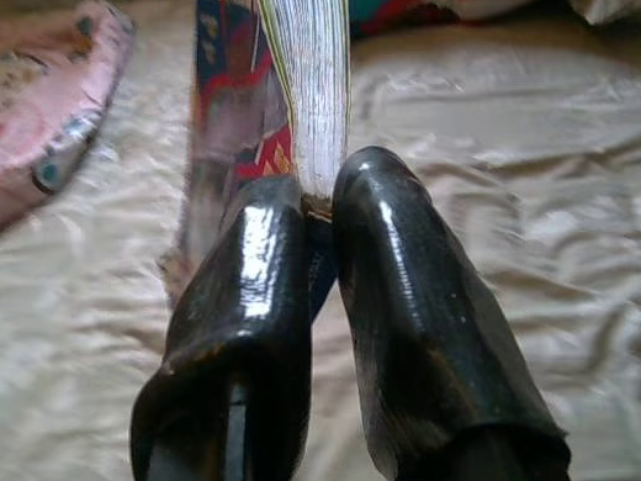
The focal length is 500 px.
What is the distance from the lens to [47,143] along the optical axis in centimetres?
68.7

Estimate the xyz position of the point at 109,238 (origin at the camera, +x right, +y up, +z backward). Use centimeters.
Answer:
(-26.0, 0.2, -59.4)

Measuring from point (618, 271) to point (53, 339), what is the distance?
56.8 centimetres

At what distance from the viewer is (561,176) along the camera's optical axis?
60.2 centimetres

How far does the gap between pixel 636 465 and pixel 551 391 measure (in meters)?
0.07

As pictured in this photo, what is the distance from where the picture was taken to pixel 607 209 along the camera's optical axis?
0.56 m

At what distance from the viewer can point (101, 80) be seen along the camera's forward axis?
82.9 centimetres

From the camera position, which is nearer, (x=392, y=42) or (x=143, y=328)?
(x=143, y=328)

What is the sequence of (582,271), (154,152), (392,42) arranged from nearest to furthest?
(582,271), (154,152), (392,42)

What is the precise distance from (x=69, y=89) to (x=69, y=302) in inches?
18.70

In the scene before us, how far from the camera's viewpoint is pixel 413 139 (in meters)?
0.68

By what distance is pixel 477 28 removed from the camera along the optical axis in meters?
0.89

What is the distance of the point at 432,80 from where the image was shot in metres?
0.79

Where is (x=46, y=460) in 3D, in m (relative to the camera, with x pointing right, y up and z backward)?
(-0.227, -0.182, -0.395)

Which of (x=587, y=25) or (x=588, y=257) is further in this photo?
(x=587, y=25)

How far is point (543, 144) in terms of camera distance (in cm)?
64.5

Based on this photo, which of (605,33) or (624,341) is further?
(605,33)

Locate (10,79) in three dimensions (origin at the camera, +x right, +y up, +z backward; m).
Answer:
(-0.569, 0.295, -0.881)

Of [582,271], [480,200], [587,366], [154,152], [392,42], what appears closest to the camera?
[587,366]

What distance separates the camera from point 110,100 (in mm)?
834

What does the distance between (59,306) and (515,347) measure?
541 millimetres

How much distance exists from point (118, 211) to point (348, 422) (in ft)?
1.36

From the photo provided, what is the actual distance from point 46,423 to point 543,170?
0.60 m
